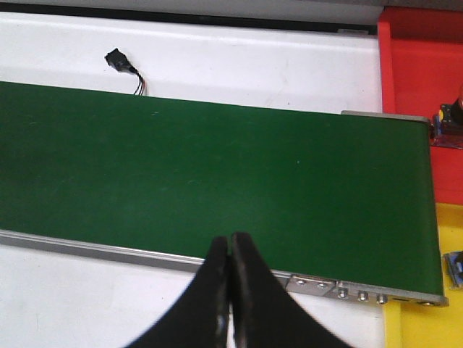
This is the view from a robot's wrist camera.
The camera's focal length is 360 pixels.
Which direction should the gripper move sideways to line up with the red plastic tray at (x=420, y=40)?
Right

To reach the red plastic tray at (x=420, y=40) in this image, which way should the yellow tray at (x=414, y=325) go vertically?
Up

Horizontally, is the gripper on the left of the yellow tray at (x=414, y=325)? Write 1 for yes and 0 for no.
1

